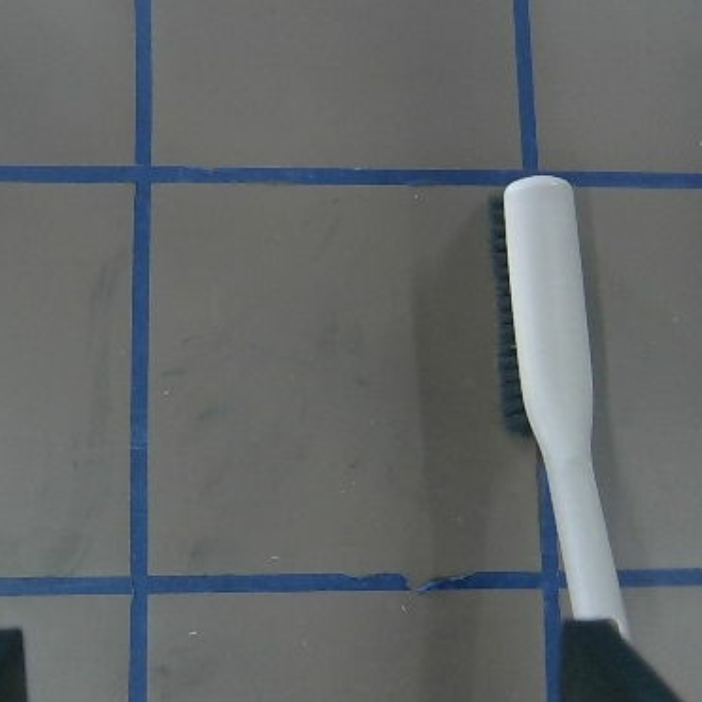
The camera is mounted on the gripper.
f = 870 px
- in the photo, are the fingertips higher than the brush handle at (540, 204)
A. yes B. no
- B.
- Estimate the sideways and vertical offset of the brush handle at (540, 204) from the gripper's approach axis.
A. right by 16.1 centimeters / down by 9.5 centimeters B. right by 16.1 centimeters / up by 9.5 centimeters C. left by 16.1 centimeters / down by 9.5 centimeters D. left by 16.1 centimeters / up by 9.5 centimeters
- B.
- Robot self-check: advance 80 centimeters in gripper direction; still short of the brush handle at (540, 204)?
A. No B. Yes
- A.
